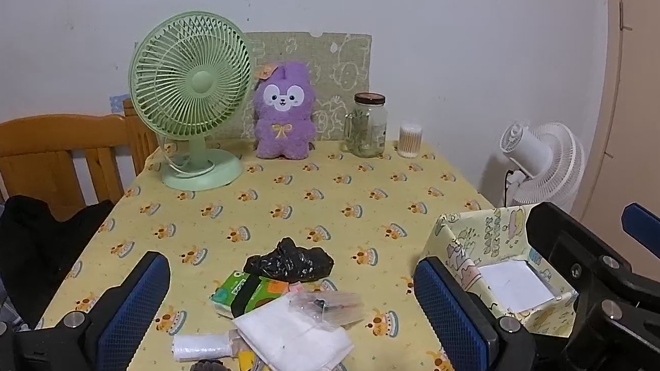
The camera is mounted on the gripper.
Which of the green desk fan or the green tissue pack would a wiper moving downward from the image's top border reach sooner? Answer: the green desk fan
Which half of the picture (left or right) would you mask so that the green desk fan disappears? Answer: left
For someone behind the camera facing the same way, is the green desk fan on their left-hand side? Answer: yes
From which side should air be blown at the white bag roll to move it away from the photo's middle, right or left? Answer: right
